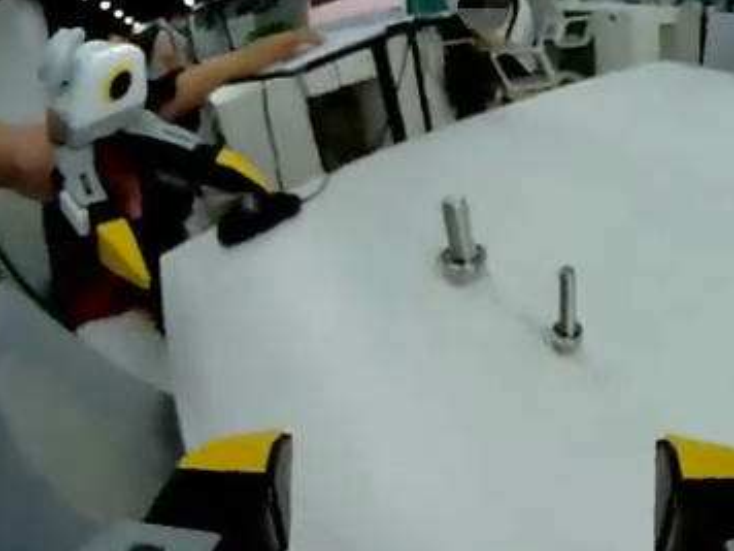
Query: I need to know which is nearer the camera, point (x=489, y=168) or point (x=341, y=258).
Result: point (x=341, y=258)
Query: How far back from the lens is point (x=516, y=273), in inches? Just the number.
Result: 12.8
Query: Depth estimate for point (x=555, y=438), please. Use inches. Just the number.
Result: 8.1
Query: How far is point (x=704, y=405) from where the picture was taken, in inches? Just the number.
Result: 7.1
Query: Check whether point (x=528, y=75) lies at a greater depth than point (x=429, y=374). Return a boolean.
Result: True
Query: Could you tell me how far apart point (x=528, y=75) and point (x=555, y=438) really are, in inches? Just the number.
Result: 89.5
